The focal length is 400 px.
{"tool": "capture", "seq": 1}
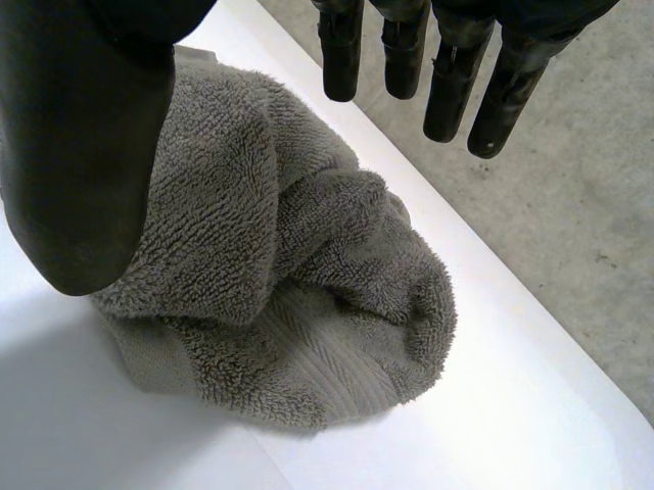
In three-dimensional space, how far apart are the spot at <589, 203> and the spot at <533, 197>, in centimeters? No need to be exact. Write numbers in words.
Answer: seven centimetres
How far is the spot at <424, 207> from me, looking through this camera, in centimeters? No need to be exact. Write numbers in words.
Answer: fifty-seven centimetres
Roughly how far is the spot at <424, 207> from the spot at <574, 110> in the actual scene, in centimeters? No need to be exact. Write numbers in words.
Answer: twenty-four centimetres
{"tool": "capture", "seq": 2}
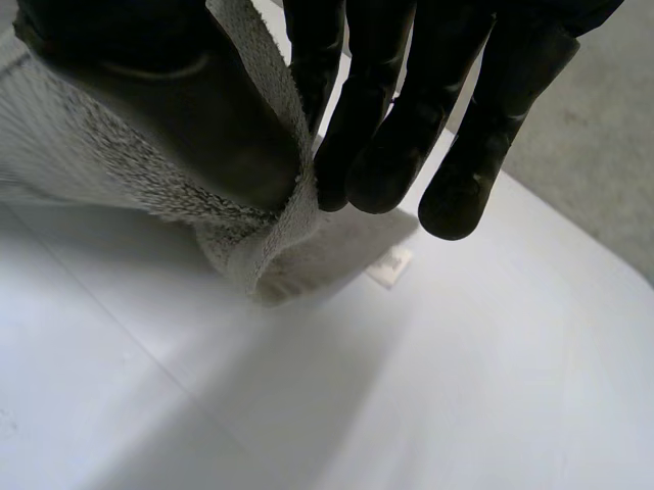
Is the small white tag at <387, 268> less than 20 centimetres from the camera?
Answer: no
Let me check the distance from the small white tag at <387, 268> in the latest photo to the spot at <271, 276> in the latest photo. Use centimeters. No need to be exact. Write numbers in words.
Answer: ten centimetres
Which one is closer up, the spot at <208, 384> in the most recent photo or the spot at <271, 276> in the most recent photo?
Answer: the spot at <208, 384> in the most recent photo
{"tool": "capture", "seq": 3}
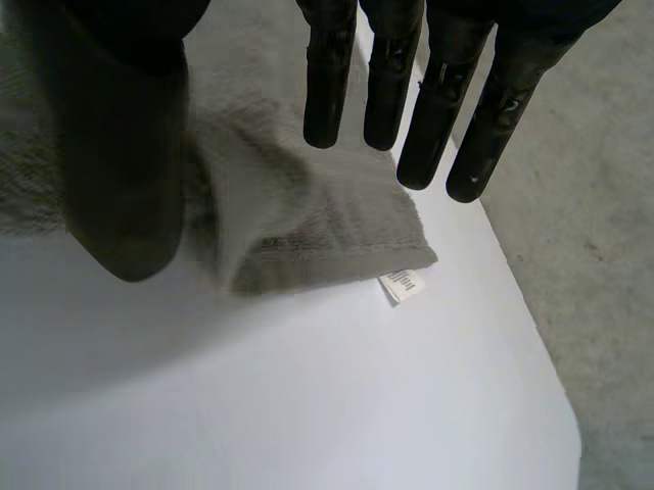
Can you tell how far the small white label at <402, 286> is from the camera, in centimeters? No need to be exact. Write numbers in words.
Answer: thirty centimetres
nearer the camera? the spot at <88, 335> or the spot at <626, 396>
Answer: the spot at <88, 335>
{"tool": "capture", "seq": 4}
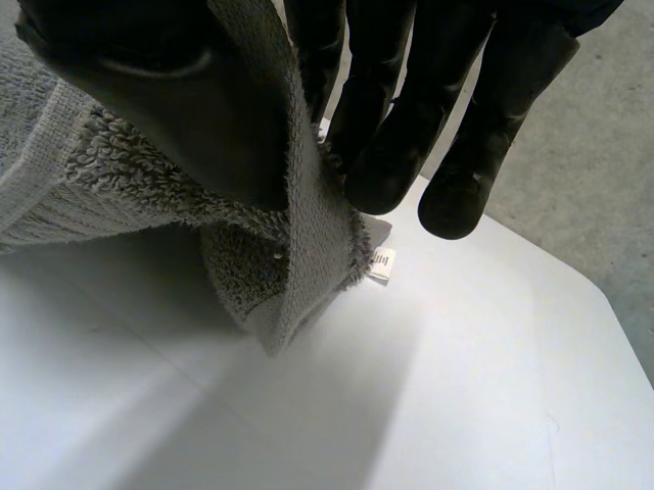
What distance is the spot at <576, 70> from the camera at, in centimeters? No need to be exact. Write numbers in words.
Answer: fifty-two centimetres
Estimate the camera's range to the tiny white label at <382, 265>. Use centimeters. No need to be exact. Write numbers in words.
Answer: thirty-two centimetres
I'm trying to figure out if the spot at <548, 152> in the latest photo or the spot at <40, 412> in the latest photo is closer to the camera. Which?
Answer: the spot at <40, 412> in the latest photo
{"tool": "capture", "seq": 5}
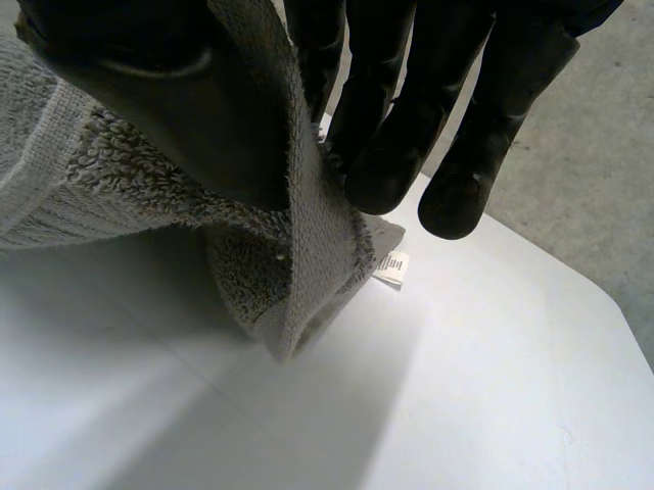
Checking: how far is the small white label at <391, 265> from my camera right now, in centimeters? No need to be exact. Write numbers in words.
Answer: thirty-two centimetres
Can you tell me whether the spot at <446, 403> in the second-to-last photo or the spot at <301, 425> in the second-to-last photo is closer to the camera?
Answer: the spot at <301, 425> in the second-to-last photo
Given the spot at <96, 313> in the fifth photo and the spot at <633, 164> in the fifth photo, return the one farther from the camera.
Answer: the spot at <633, 164> in the fifth photo
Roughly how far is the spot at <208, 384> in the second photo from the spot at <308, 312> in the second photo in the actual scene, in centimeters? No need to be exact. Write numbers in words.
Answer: eight centimetres
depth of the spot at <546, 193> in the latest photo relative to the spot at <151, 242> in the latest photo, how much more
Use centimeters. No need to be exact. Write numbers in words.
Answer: thirty-seven centimetres
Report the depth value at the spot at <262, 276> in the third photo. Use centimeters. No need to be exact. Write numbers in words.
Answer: twenty centimetres
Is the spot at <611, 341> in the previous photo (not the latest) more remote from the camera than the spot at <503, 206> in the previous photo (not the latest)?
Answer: no
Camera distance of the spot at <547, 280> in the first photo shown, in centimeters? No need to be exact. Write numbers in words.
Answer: sixty-one centimetres
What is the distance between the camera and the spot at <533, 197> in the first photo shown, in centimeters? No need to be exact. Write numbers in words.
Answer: fifty-nine centimetres
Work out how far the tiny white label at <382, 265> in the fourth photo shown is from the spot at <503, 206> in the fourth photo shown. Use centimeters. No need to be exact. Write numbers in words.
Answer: thirty-eight centimetres
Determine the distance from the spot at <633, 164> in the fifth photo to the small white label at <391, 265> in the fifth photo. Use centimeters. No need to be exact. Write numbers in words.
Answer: forty-three centimetres
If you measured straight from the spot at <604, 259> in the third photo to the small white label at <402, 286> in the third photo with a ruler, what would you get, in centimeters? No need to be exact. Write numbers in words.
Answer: thirty-nine centimetres
